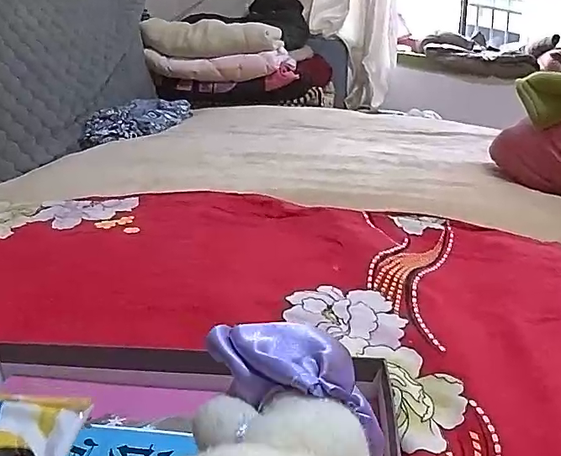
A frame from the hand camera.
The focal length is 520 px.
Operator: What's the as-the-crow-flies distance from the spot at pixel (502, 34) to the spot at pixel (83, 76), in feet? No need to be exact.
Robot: about 9 feet
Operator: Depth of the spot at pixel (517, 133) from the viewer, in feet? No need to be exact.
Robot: about 3 feet
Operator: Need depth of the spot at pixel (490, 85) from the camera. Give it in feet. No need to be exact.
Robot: about 9 feet
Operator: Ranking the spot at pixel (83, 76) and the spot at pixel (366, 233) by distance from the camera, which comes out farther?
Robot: the spot at pixel (83, 76)
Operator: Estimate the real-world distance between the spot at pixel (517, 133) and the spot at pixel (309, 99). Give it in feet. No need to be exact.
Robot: about 4 feet
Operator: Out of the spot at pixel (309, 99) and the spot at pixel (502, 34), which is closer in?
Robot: the spot at pixel (309, 99)
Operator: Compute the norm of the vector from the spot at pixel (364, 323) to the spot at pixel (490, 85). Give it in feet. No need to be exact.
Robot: about 9 feet
